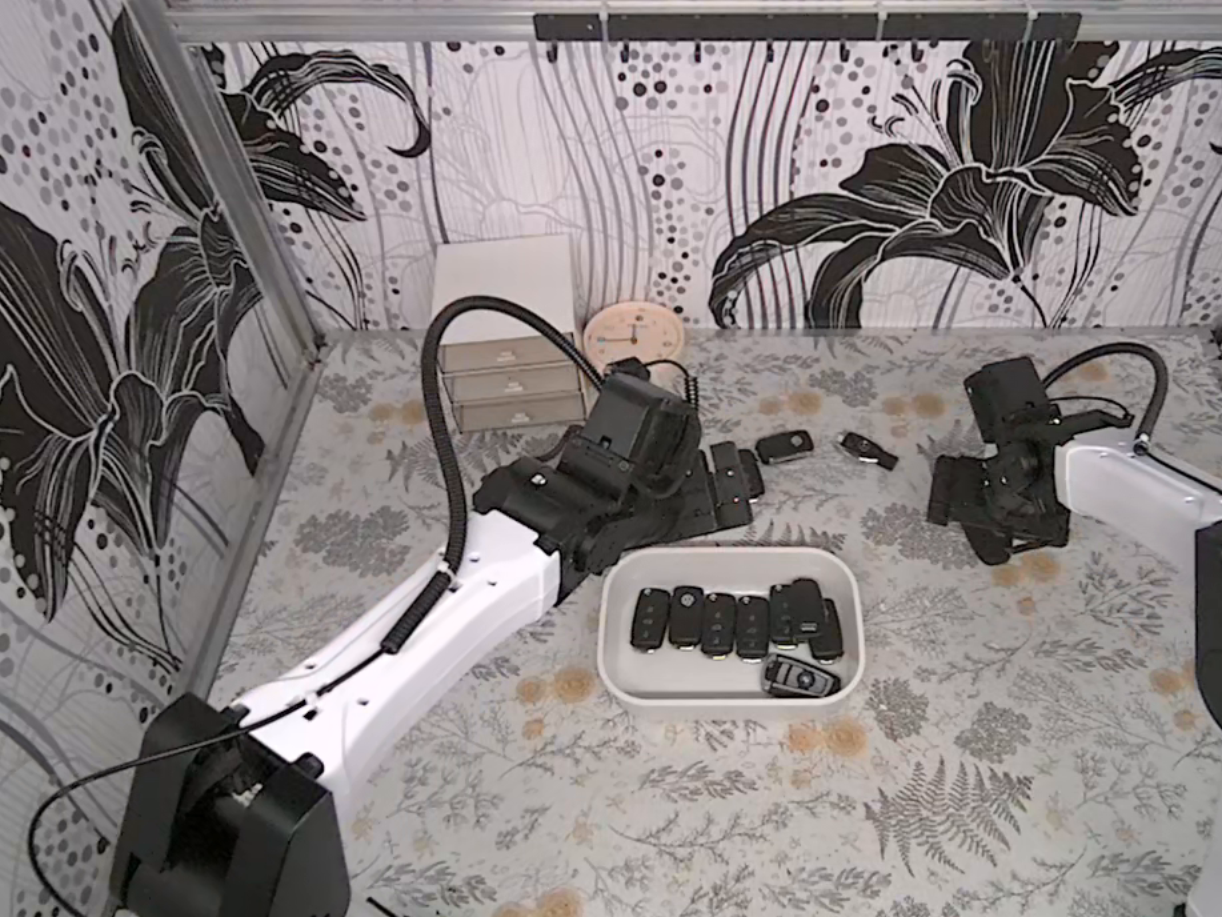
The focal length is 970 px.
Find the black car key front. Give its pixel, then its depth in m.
(717, 612), 0.968 m
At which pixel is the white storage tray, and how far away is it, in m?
(673, 675), 0.943 m
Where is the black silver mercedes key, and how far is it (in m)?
(860, 445), 1.107 m
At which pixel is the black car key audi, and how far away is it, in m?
(797, 605), 0.967 m
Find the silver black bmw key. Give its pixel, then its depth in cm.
(784, 675), 92.7 cm
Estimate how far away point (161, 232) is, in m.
0.959
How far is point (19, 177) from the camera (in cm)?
76.0
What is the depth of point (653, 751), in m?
0.897
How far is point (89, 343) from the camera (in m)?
0.849
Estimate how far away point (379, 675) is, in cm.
47.5
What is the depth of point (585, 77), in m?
1.008
